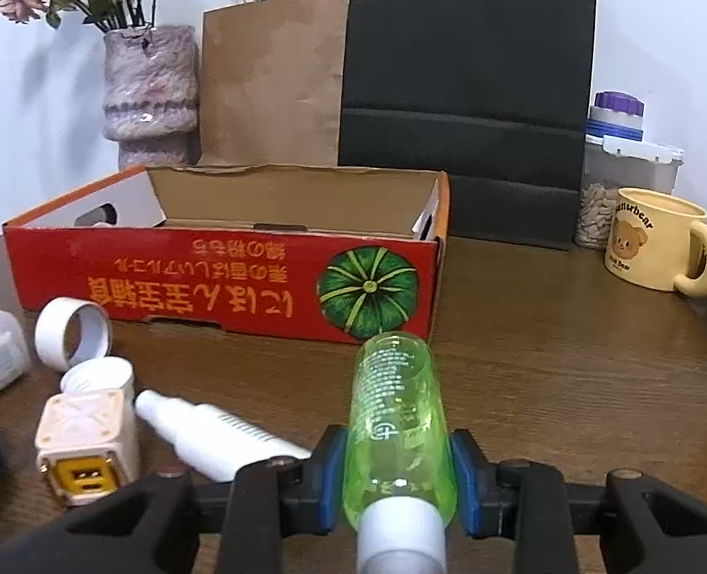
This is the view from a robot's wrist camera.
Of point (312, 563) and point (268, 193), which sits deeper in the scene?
Point (268, 193), I'd say.

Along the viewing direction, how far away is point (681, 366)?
It's 11.4 inches away.

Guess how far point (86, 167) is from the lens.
Depth: 30.7 inches.

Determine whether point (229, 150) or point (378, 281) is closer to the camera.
Closer: point (378, 281)

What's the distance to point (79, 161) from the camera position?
30.7 inches.

